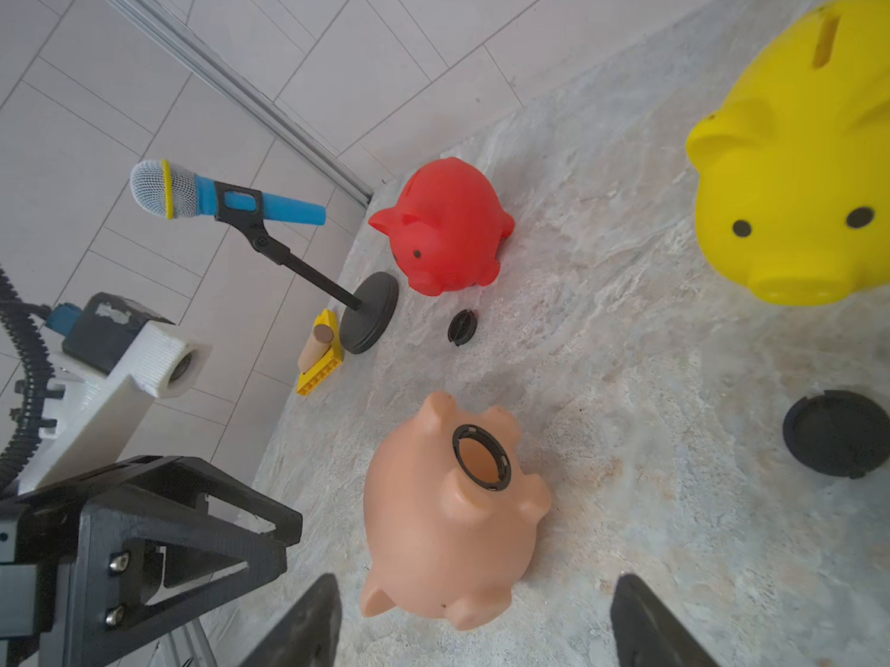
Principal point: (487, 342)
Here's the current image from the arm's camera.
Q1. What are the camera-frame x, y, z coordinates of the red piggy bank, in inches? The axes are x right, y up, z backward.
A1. (-0.9, 4.6, -13.9)

